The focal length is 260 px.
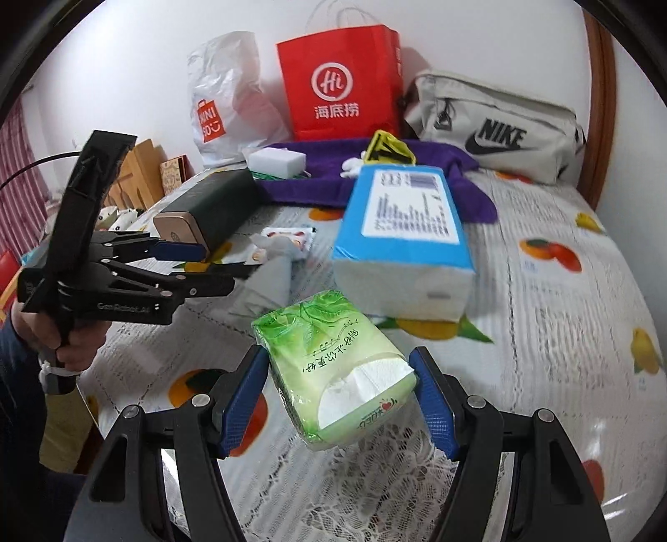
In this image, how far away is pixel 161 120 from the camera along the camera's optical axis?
67.0 cm

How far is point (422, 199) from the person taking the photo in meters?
0.189

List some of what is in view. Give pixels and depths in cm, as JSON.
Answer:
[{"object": "soft green tissue pack", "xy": [333, 370], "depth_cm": 10.3}]

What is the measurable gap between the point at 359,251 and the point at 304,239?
12.9cm

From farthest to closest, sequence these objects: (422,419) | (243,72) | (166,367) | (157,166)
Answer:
(157,166) > (243,72) > (166,367) > (422,419)

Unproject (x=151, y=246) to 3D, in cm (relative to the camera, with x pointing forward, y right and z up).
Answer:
(18.4, -16.8, 3.3)

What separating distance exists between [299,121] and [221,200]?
341 mm

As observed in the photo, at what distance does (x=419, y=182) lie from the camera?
21.1 centimetres

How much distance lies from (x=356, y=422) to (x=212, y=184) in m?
0.304

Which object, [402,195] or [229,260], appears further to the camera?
[229,260]

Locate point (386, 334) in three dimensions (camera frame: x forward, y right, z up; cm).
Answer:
(17.5, 3.3, -3.6)

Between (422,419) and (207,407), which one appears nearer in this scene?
(207,407)

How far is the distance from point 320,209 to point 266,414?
24.5 cm

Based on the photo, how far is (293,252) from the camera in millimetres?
232

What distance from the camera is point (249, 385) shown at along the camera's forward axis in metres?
0.090

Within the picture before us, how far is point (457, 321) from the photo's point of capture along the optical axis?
173 mm

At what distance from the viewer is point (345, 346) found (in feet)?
0.368

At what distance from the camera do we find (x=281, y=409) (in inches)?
5.70
